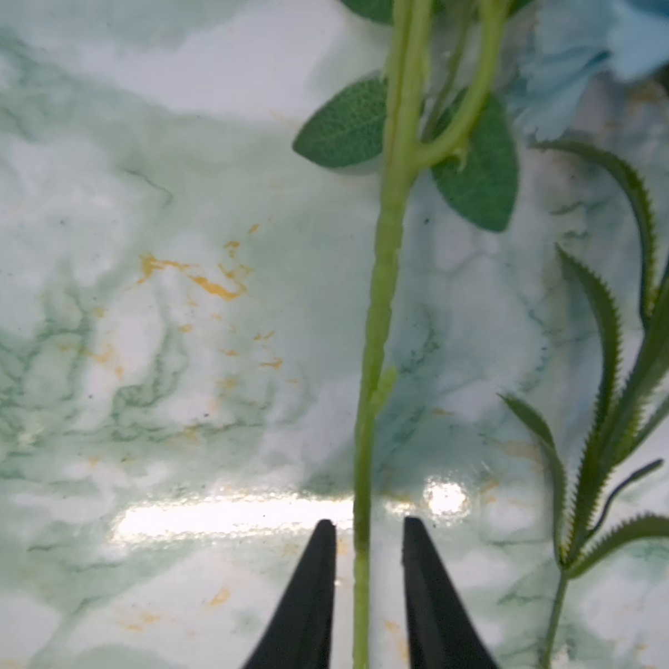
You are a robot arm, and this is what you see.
[INFO] end effector tip to the thick green stem seen at (563, 581) distance: 0.073 m
